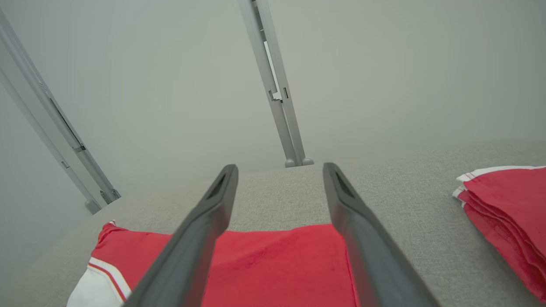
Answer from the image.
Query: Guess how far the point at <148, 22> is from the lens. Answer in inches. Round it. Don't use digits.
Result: Twenty-eight inches
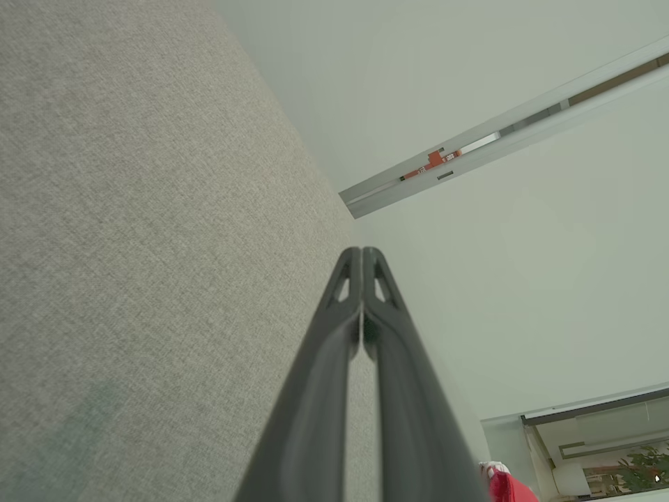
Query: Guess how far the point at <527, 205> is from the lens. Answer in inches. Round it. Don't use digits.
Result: Twenty-nine inches
